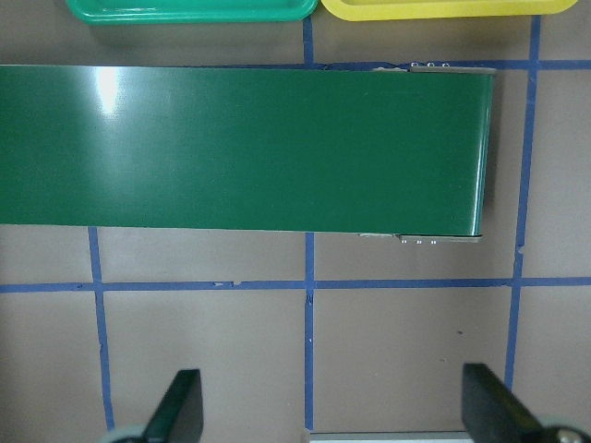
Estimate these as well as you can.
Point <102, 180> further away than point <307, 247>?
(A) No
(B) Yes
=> (A)
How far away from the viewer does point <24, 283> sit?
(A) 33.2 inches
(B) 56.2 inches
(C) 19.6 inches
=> (C)
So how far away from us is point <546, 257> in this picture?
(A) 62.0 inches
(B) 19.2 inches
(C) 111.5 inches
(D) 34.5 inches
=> (B)
